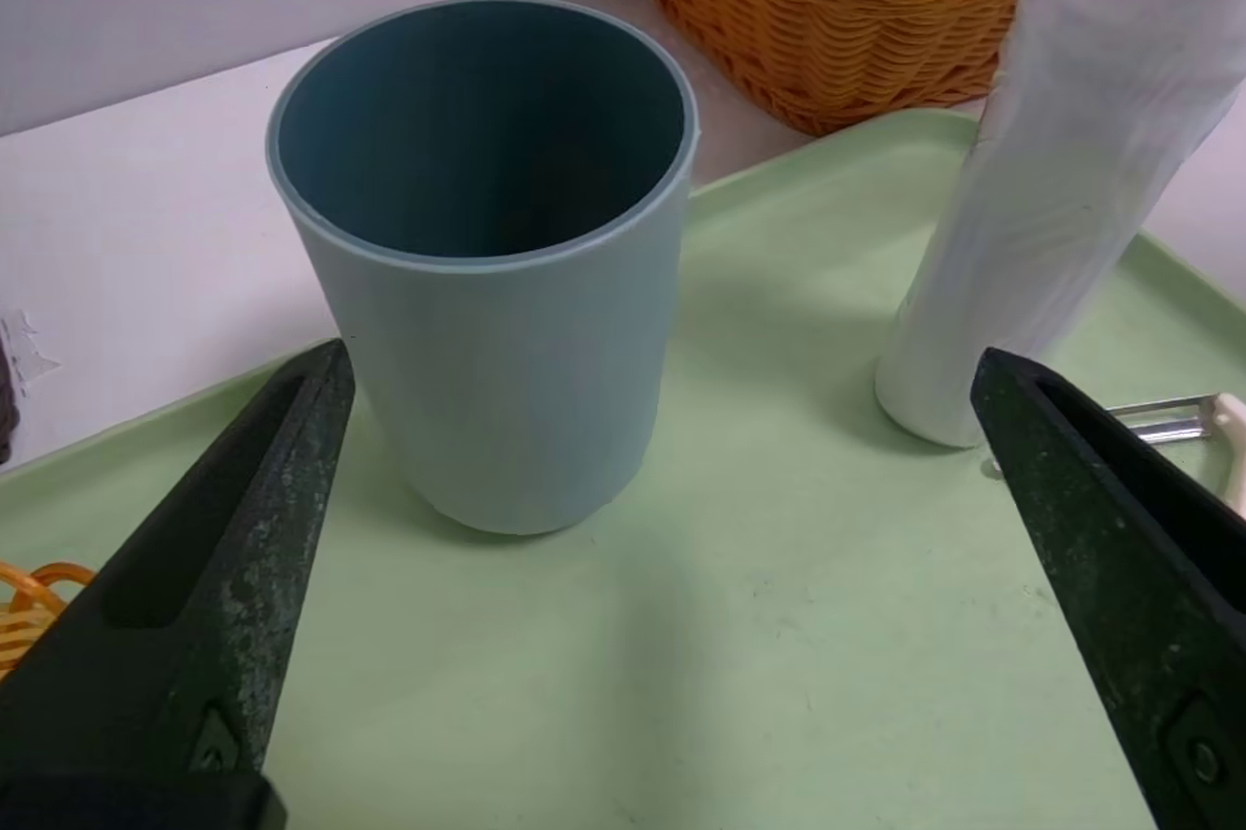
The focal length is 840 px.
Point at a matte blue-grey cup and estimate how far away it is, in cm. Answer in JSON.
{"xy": [504, 311], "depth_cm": 12.9}
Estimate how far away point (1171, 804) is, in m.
0.080
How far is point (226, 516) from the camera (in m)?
0.086
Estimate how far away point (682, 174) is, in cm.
13.2
